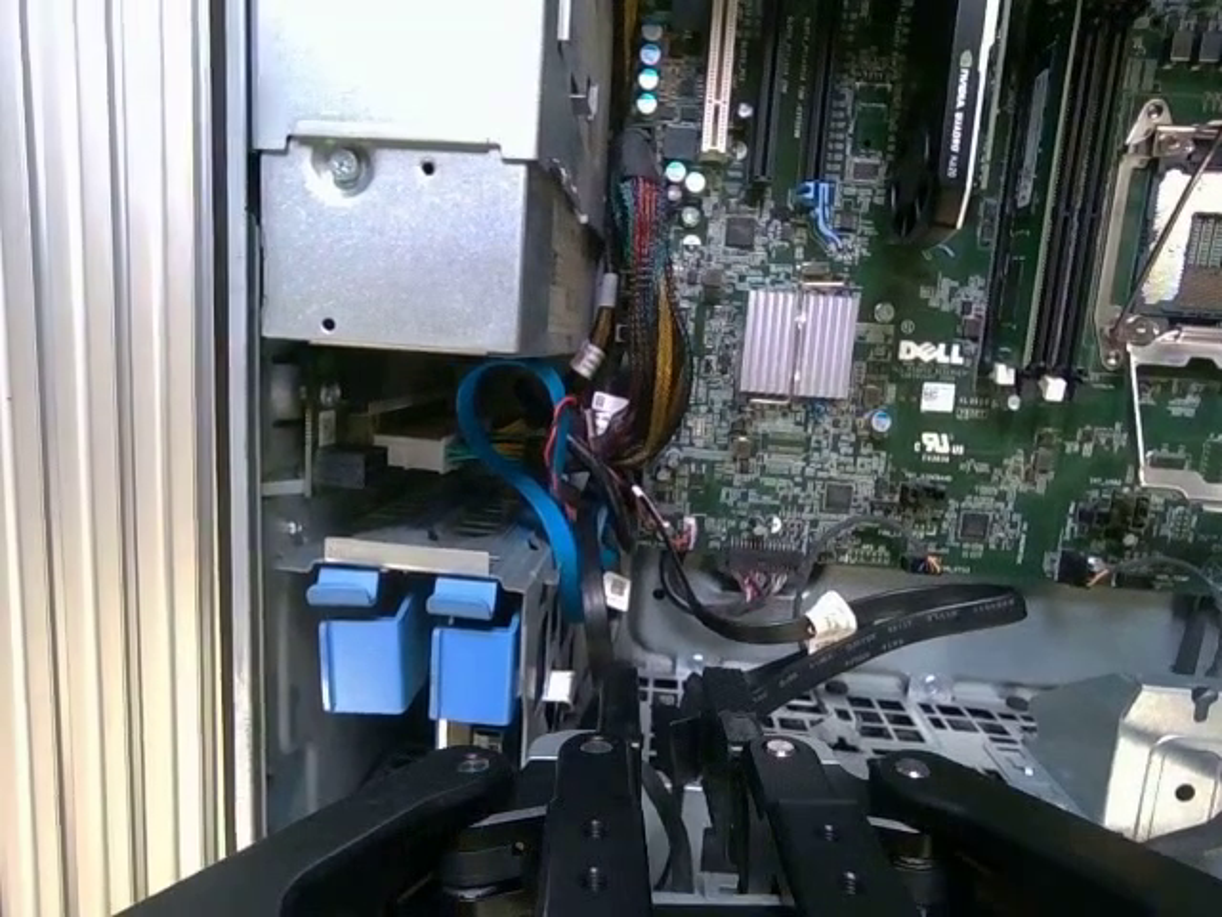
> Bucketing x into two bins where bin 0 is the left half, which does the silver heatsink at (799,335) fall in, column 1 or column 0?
Column 1
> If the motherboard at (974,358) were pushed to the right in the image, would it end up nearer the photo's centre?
No
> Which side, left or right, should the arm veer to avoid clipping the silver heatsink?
Left
